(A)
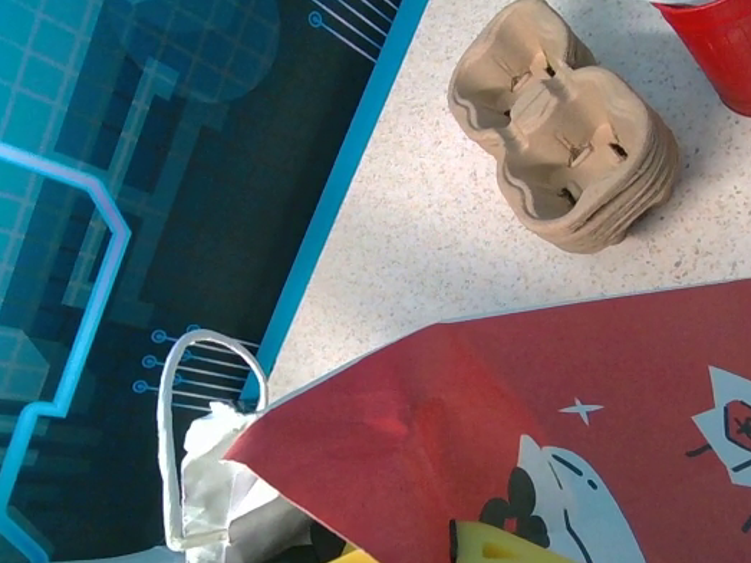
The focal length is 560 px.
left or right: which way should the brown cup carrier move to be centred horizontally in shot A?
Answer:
left
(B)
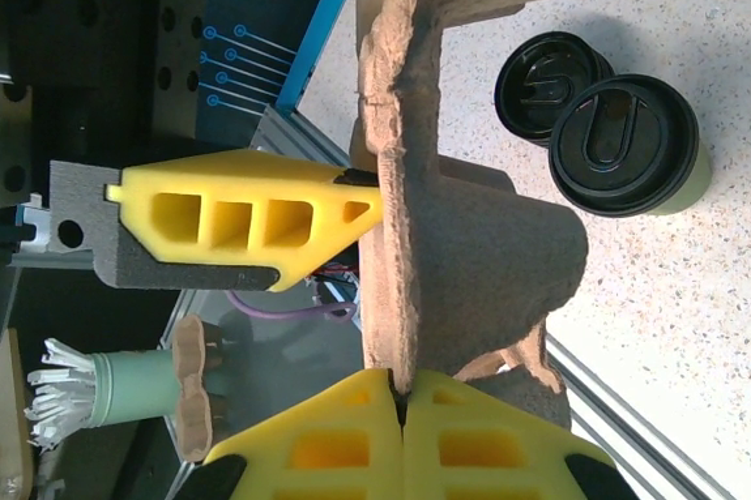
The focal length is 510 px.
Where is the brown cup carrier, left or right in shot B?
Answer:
left
